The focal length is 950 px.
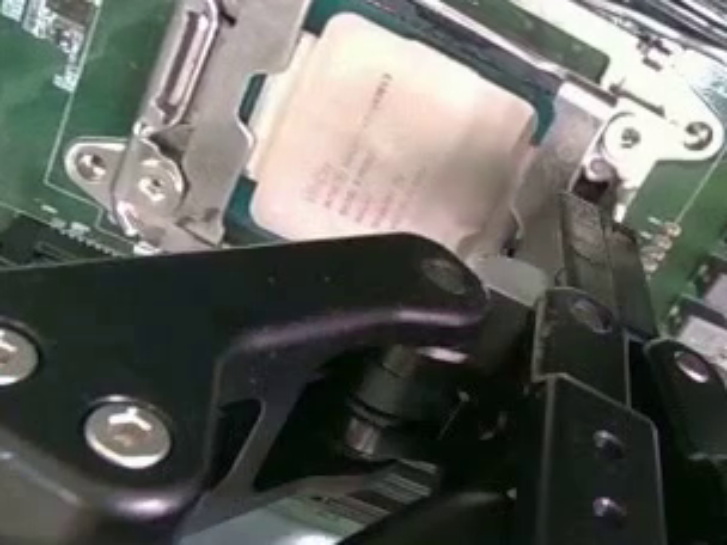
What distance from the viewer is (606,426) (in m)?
0.092

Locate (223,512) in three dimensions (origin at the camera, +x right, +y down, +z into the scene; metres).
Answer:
(-0.014, 0.024, 0.099)

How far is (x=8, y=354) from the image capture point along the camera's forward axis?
0.247 ft

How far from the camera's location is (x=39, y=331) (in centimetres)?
7.9

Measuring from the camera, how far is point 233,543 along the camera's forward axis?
209 mm

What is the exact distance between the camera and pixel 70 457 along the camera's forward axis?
0.226 feet

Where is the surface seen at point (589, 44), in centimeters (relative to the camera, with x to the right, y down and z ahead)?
(3.9, -3.9, 15.9)

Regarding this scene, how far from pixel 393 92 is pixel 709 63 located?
0.180 feet

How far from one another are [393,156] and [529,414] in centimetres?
8.1

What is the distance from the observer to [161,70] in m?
0.168

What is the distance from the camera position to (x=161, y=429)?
0.074 metres

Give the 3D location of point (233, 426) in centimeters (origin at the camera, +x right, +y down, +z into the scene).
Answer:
(-1.2, 1.5, 9.5)

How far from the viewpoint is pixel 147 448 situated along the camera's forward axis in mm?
72

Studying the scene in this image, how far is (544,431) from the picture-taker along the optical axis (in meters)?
0.088

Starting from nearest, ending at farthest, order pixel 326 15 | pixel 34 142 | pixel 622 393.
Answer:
pixel 622 393 → pixel 326 15 → pixel 34 142

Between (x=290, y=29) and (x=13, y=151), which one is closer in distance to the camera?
(x=290, y=29)

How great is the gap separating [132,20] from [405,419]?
3.78 inches

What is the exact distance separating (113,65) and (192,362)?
0.349ft

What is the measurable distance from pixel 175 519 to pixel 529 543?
27 mm

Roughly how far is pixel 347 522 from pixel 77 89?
0.352 feet

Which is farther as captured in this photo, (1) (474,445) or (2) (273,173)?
(2) (273,173)

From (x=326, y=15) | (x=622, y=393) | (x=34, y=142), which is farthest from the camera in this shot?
(x=34, y=142)

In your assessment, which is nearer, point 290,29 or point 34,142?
point 290,29
